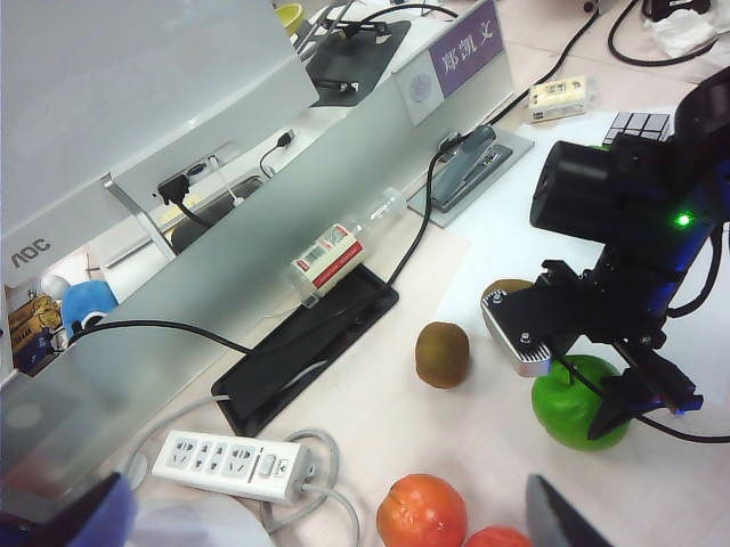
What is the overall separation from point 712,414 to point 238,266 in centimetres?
53.8

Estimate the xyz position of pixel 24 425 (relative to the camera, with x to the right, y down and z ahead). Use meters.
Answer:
(-0.409, 0.176, 0.606)

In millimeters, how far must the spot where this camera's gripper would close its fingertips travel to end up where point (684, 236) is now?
323

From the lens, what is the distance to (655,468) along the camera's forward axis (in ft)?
1.470

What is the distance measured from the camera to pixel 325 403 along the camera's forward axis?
61.4cm

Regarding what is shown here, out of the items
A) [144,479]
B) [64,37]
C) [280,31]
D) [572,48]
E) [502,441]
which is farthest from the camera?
[572,48]

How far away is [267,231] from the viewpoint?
0.673 metres

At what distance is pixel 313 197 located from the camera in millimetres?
688

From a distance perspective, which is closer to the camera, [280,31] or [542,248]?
[542,248]

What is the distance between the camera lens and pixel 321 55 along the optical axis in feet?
3.261

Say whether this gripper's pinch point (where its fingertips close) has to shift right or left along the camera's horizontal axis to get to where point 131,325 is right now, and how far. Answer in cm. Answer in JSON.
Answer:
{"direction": "left", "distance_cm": 27.0}

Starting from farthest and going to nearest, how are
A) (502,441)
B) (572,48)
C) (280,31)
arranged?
(572,48), (280,31), (502,441)

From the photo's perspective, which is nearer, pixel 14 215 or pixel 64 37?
pixel 64 37

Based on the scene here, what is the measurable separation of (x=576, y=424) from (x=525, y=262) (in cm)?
23.6

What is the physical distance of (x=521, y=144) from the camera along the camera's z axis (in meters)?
0.742

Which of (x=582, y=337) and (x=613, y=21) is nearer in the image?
(x=582, y=337)

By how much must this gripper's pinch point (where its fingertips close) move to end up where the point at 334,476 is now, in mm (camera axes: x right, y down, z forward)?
(-33, 177, 458)

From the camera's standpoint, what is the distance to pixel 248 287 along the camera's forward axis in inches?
27.53

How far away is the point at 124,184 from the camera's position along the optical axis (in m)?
0.713

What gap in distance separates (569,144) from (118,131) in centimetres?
57.9

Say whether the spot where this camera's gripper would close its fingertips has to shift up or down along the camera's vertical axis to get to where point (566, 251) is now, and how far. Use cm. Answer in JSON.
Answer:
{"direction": "up", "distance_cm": 6.6}

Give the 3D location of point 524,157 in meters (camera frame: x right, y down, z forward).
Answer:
(0.210, -0.165, 0.729)

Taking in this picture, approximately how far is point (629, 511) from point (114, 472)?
1.982 feet

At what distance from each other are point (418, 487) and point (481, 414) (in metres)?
0.122

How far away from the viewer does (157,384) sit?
69.6cm

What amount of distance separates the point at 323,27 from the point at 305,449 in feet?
2.736

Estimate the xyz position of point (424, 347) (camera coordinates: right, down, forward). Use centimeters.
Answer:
(5.3, 7.6, 54.5)
